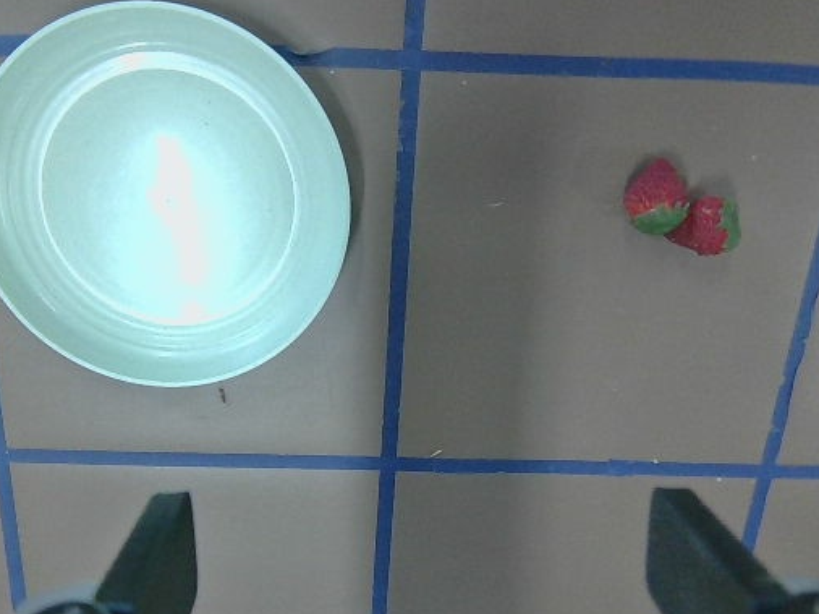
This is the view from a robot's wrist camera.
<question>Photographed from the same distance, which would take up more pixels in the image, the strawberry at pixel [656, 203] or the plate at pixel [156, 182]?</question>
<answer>The plate.</answer>
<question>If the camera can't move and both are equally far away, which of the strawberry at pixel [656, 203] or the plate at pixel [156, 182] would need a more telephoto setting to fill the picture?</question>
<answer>The strawberry.</answer>
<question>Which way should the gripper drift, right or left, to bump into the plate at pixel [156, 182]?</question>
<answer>Left.</answer>
